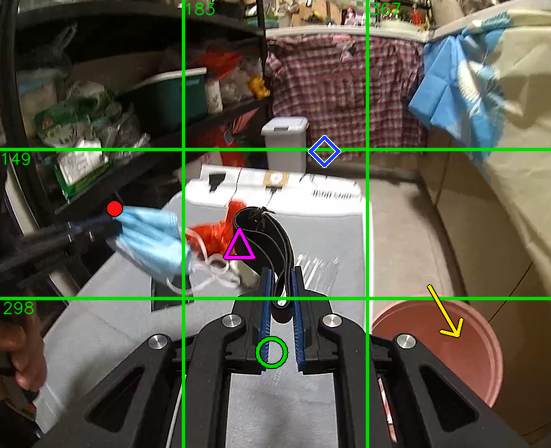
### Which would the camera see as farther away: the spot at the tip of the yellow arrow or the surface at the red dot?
The surface at the red dot.

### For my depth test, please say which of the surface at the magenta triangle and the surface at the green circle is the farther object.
The surface at the green circle.

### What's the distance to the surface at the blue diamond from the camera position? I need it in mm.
Approx. 1204 millimeters.

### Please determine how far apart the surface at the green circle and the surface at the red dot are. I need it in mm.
Approx. 561 millimeters.

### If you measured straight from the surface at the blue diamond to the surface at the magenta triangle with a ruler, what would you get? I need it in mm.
Approx. 1164 millimeters.

